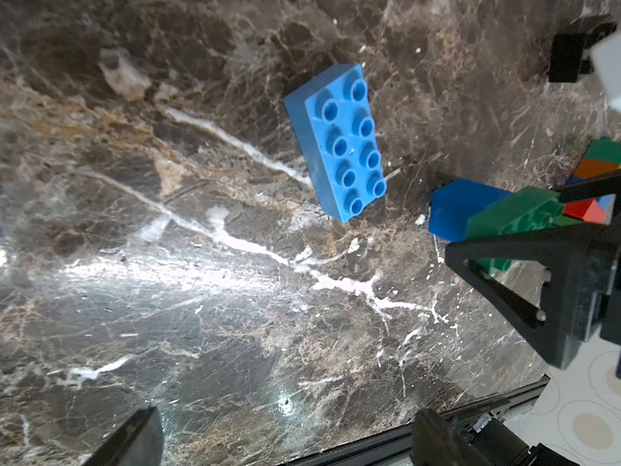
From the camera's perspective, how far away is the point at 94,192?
0.12m

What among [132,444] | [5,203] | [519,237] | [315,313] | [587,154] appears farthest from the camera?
[587,154]

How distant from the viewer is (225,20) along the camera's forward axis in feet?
0.40

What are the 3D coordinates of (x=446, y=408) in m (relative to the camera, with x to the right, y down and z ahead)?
(0.182, 0.224, 0.430)

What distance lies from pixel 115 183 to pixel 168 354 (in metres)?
0.09

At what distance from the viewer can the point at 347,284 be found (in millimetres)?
221

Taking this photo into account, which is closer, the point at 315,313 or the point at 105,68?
the point at 105,68

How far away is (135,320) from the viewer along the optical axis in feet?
0.47

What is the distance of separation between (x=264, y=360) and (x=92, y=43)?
176 millimetres

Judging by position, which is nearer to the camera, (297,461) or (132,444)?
(132,444)

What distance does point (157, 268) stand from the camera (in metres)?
0.14

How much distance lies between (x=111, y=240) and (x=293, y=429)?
0.20 meters

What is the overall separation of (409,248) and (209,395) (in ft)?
0.56

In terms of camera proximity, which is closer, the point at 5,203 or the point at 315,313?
the point at 5,203

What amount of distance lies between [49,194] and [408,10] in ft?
0.60

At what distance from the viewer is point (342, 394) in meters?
0.27

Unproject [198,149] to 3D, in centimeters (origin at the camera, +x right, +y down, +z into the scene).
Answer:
(-4.9, -3.3, 13.3)

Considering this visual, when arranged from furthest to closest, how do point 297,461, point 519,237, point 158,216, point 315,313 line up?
point 297,461 > point 315,313 > point 519,237 > point 158,216

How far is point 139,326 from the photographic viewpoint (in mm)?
144

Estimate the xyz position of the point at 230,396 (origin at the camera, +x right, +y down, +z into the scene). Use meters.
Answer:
(-0.053, 0.101, 0.196)

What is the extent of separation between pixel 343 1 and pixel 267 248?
0.12m

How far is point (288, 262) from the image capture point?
0.18 metres

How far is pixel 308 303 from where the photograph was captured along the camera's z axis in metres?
0.21
